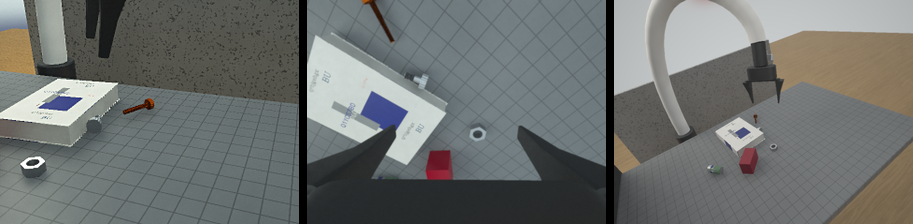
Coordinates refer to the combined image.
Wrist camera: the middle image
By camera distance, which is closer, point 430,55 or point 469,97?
point 430,55

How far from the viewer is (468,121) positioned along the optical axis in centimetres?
31.3

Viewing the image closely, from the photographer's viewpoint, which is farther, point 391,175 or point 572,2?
point 391,175

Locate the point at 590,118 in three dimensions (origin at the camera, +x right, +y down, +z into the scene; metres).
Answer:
(0.217, 0.010, 0.304)

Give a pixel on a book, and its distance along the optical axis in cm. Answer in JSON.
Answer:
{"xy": [367, 97], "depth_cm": 26.1}

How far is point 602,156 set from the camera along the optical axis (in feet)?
1.122

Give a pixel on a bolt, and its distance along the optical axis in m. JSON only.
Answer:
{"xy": [418, 80], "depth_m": 0.263}

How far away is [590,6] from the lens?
22.8cm

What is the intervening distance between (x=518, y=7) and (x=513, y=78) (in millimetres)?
91

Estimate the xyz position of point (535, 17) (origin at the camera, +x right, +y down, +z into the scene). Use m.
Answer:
(0.100, -0.118, 0.235)

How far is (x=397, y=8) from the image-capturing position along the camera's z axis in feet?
0.768

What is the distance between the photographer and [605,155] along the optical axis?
1.118ft

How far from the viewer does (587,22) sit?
0.775 feet

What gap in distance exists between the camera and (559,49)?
25.3 centimetres

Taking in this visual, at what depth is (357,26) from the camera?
246 millimetres

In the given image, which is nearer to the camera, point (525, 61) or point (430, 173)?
point (525, 61)

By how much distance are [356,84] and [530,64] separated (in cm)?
24.1

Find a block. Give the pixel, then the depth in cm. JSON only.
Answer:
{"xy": [439, 165], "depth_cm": 31.3}

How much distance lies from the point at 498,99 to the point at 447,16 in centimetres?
13.9

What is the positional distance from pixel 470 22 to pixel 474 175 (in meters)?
0.278

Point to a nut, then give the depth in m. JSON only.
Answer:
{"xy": [477, 135], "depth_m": 0.320}
